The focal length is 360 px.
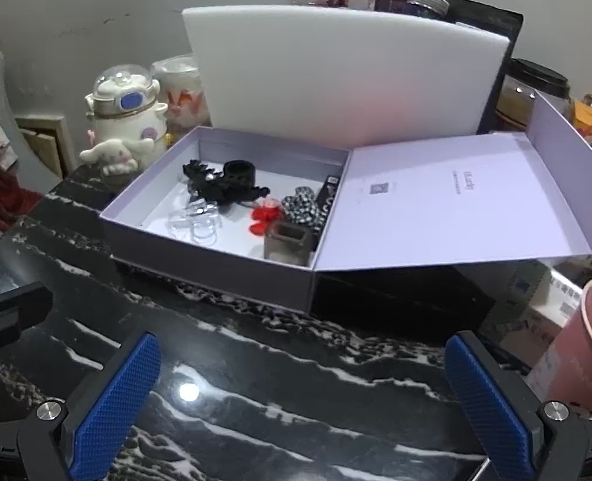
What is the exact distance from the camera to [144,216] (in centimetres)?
40.8

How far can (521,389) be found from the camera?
0.075m

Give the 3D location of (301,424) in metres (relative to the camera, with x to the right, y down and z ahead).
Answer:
(0.004, 0.138, 0.249)

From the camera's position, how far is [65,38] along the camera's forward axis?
2.312ft

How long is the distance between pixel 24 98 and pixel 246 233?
1.046m

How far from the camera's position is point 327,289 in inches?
13.88

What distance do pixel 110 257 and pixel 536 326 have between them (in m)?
0.424

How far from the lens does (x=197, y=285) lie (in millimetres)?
344

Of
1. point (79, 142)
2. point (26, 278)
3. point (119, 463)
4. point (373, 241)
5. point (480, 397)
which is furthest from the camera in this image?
point (79, 142)

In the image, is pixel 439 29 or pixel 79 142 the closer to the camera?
pixel 439 29

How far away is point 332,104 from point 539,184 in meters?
0.245

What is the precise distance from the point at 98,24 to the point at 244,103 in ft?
1.907

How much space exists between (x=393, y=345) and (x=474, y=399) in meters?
0.226

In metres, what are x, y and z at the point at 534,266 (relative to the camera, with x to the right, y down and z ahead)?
(0.199, 0.023, 0.257)

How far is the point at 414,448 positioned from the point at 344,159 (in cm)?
34.6

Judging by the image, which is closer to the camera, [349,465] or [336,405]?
[349,465]

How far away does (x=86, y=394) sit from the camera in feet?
0.244

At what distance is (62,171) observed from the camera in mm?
977

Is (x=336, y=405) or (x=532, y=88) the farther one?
(x=532, y=88)

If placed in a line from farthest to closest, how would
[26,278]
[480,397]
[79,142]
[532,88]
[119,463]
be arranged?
[79,142] > [532,88] > [26,278] > [119,463] > [480,397]

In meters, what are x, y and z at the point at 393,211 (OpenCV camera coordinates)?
(0.086, -0.026, 0.315)

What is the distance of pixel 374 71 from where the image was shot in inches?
13.85

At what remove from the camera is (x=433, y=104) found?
37.3 centimetres
